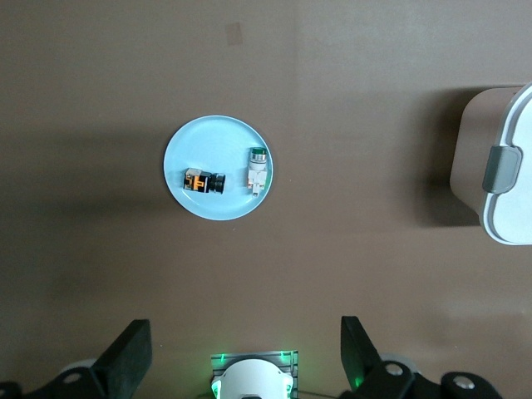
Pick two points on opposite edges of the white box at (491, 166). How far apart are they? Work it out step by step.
True size ≈ 22.5 cm
Edge pixels: (491, 89), (491, 235)
Size in the image = 235 − 89 = 146 px
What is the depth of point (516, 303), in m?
0.703
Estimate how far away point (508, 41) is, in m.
0.510
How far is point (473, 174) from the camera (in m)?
0.488
